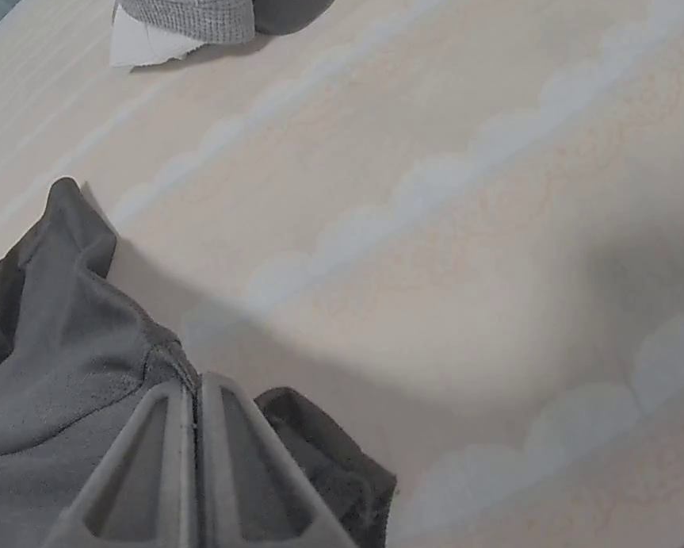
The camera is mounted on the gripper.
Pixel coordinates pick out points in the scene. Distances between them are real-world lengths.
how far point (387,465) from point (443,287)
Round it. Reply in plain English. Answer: Somewhere around 5 centimeters.
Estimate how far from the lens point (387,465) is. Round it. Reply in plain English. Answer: The depth is 11 centimeters.
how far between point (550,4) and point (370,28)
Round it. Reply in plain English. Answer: That's roughly 8 centimeters.
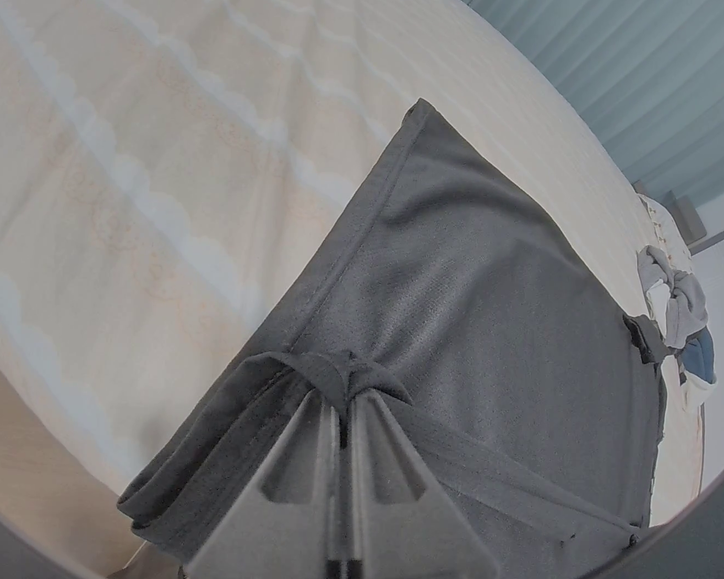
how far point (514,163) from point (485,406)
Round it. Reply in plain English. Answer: Somewhere around 27 centimeters.
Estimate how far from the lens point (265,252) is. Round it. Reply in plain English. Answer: The depth is 12 centimeters.
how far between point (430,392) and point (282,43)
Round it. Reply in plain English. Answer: That's roughly 26 centimeters.
